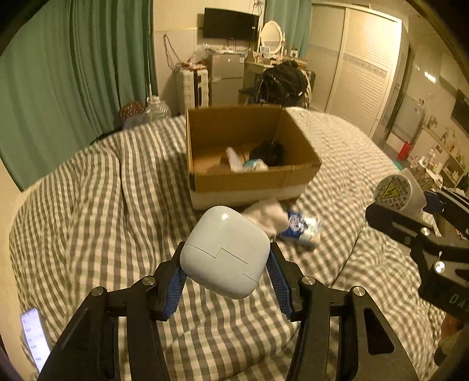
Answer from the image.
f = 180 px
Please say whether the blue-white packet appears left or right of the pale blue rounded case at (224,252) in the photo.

right

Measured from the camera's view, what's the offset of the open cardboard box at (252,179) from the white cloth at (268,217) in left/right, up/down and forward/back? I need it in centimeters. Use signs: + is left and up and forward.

[2.7, 5.6, -1.4]

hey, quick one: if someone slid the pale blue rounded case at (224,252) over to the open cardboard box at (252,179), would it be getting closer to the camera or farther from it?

farther

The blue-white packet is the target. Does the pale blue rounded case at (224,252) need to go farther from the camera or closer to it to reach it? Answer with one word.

farther

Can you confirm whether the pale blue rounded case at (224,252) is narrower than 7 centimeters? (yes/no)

yes

